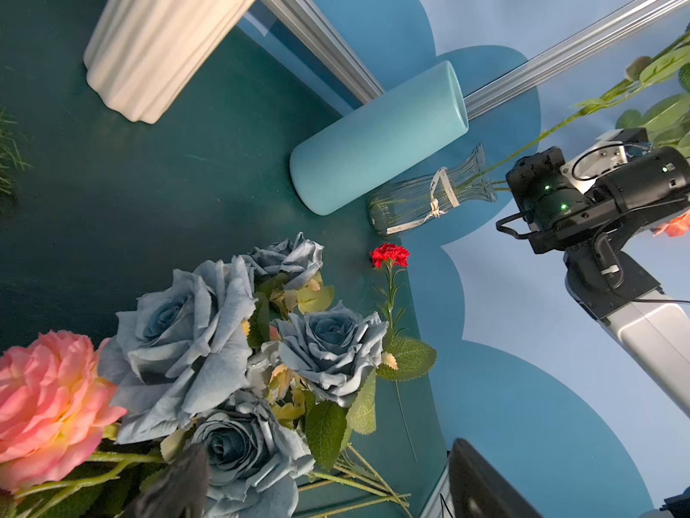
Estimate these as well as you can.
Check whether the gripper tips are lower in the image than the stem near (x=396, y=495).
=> No.
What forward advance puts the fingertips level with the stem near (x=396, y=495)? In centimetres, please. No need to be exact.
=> 19 cm.
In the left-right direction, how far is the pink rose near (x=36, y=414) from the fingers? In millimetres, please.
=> 124 mm to the left.
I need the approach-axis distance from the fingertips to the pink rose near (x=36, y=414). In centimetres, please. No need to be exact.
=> 2 cm.
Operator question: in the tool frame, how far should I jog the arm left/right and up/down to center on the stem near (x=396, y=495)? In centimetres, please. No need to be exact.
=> 10 cm to the right and 38 cm down.
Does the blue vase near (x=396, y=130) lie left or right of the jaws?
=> Right.
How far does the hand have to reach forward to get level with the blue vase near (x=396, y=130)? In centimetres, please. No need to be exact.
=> 28 cm.
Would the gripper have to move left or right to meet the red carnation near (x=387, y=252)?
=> Right.
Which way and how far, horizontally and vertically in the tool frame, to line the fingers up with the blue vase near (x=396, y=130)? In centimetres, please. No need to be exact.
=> 7 cm to the right and 8 cm up.
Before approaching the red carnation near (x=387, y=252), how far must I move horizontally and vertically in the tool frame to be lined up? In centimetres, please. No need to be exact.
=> 10 cm to the right and 10 cm down.
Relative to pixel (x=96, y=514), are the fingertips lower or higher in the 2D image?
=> Higher.
